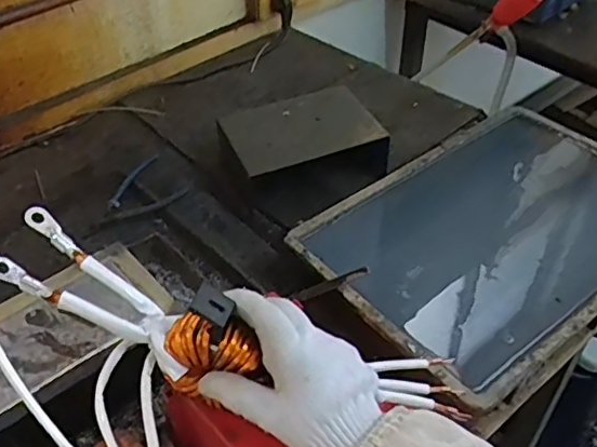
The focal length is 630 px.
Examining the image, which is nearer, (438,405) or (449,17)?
(438,405)

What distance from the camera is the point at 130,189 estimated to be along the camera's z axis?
0.866m

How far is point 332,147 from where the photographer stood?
853 mm

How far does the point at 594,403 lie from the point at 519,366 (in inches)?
42.02

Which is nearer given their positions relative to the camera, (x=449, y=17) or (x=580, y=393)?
(x=449, y=17)

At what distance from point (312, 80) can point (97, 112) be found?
0.383m

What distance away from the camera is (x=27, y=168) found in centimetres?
95.4

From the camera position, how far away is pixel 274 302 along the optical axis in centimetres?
45.8

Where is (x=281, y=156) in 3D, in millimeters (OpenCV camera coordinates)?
(-22, -90, 831)

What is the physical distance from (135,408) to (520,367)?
356mm

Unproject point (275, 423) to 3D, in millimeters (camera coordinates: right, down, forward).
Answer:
(-16, 141, 439)

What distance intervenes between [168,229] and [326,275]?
0.245 m

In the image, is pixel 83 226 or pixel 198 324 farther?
pixel 83 226

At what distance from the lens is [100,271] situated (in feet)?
1.575

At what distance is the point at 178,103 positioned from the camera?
106.1 cm

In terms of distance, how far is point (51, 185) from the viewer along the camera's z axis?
941mm

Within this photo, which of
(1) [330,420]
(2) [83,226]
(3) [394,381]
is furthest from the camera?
(2) [83,226]

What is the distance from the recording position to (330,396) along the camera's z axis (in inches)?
16.81

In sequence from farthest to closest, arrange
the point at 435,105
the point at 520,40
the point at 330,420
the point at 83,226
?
the point at 520,40, the point at 435,105, the point at 83,226, the point at 330,420

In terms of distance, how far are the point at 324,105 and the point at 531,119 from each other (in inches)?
11.38

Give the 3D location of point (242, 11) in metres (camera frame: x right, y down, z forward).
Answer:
(-0.106, -0.402, 1.181)

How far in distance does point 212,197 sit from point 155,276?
24.8cm

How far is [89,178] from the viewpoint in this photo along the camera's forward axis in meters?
0.949
